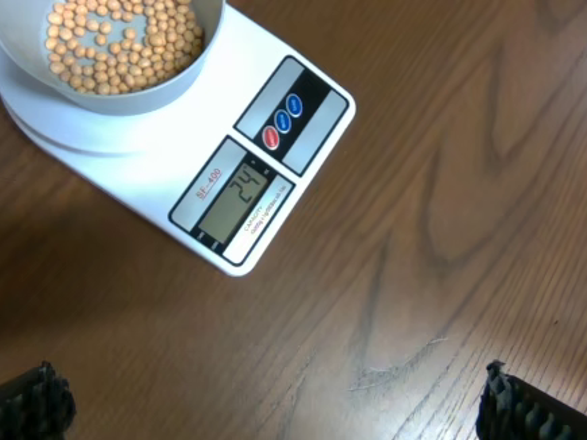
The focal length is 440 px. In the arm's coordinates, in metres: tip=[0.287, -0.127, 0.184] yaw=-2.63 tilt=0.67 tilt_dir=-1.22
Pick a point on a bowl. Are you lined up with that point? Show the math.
Bowl: pixel (22, 31)
Going straight down, the gripper lands at: (239, 357)
Gap right in the image ≈ -0.124 m
Gap up in the image ≈ 0.172 m
Image right, in the arm's axes = (cos(yaw), sin(yaw)) = (cos(-2.63), sin(-2.63)) = (-0.872, -0.490)
Image up, in the arm's axes = (-sin(yaw), cos(yaw)) = (0.490, -0.872)
Move = gap right × image right + gap up × image up = -0.124 × (-0.872, -0.490) + 0.172 × (0.490, -0.872) = (0.192, -0.089) m
New position = tip + move = (0.287, -0.127) + (0.192, -0.089) = (0.479, -0.216) m
Length of the move = √(0.192² + (-0.089)²) = 0.212 m
Lined up (within 0.02 m)? 0.212 ≥ 0.02, so no
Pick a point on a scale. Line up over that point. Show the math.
Scale: pixel (208, 162)
Going straight down, the gripper lands at: (239, 357)
Gap right in the image ≈ -0.024 m
Gap up in the image ≈ 0.121 m
Image right, in the arm's axes = (cos(yaw), sin(yaw)) = (cos(-2.63), sin(-2.63)) = (-0.872, -0.490)
Image up, in the arm's axes = (-sin(yaw), cos(yaw)) = (0.490, -0.872)
Move = gap right × image right + gap up × image up = -0.024 × (-0.872, -0.490) + 0.121 × (0.490, -0.872) = (0.080, -0.094) m
New position = tip + move = (0.287, -0.127) + (0.080, -0.094) = (0.367, -0.221) m
Length of the move = √(0.080² + (-0.094)²) = 0.123 m
Lined up to begin with (within 0.02 m)? 0.123 ≥ 0.02, so no
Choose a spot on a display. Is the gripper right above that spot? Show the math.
Display: pixel (228, 209)
Going straight down, the gripper lands at: (239, 357)
Gap right in the image ≈ -0.010 m
Gap up in the image ≈ 0.092 m
Image right, in the arm's axes = (cos(yaw), sin(yaw)) = (cos(-2.63), sin(-2.63)) = (-0.872, -0.490)
Image up, in the arm's axes = (-sin(yaw), cos(yaw)) = (0.490, -0.872)
Move = gap right × image right + gap up × image up = -0.010 × (-0.872, -0.490) + 0.092 × (0.490, -0.872) = (0.054, -0.075) m
New position = tip + move = (0.287, -0.127) + (0.054, -0.075) = (0.341, -0.202) m
Length of the move = √(0.054² + (-0.075)²) = 0.092 m
Lined up (within 0.02 m)? 0.092 ≥ 0.02, so no
